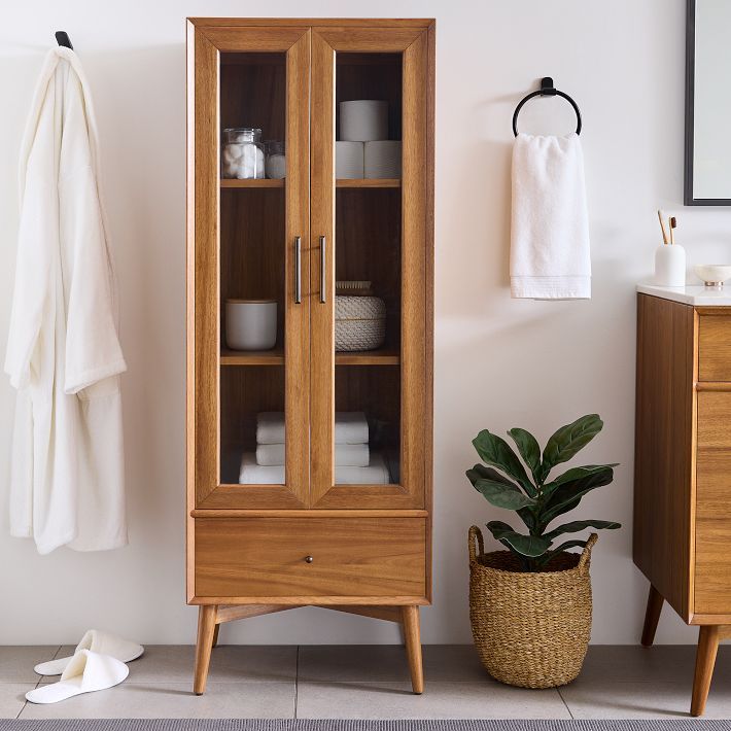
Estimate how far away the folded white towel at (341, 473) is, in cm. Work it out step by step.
Endpoints: (239, 470), (388, 471)
True size ≈ 35.9 cm
Size in the image = √((388 − 239)² + (471 − 470)²) = 149 px
Focal length ≈ 990 px
Depth = focal length × true size ÷ size in the image = 990 × 35.9 ÷ 149 = 238.5 cm
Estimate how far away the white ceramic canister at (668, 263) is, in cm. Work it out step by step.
Endpoints: (670, 243), (670, 287)
True size ≈ 11.6 cm
Size in the image = 287 − 243 = 44 px
Depth = focal length × true size ÷ size in the image = 990 × 11.6 ÷ 44 = 261.0 cm
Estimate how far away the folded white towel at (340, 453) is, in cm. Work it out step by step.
Endpoints: (255, 454), (369, 456)
True size ≈ 27.5 cm
Size in the image = √((369 − 255)² + (456 − 454)²) = 114 px
Depth = focal length × true size ÷ size in the image = 990 × 27.5 ÷ 114 = 238.8 cm
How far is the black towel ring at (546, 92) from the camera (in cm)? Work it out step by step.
Endpoints: (512, 115), (581, 115)
True size ≈ 18.5 cm
Size in the image = 581 − 512 = 69 px
Depth = focal length × true size ÷ size in the image = 990 × 18.5 ÷ 69 = 265.4 cm
